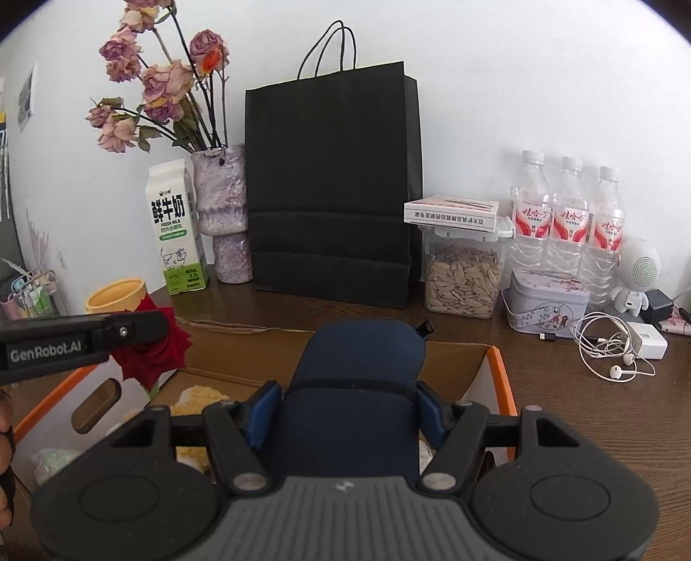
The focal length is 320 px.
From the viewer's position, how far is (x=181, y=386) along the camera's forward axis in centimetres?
29.7

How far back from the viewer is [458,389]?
0.248 meters

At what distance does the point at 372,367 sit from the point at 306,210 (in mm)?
346

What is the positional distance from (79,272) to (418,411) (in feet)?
5.012

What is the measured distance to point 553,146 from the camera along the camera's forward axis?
35.4 centimetres

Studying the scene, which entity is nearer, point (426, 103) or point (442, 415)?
point (442, 415)

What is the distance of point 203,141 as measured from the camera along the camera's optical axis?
0.434m

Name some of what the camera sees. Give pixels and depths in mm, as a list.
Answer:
- dark blue pouch [354, 389]: 125 mm
- desk [605, 432]: 206 mm
- open cardboard box [497, 367]: 199 mm

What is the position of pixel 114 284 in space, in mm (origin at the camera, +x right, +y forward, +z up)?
(-340, 380, 40)

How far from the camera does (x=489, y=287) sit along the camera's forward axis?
14.81 inches

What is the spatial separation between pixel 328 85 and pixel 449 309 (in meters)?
0.343

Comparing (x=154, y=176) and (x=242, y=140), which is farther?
(x=242, y=140)

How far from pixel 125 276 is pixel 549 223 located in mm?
1139

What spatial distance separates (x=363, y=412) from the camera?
0.115m

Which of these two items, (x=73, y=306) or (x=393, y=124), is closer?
(x=393, y=124)

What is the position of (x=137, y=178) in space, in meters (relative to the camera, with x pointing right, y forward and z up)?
(-0.564, 0.675, 0.360)

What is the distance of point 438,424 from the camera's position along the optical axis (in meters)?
0.092

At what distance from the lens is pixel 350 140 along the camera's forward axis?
367 mm
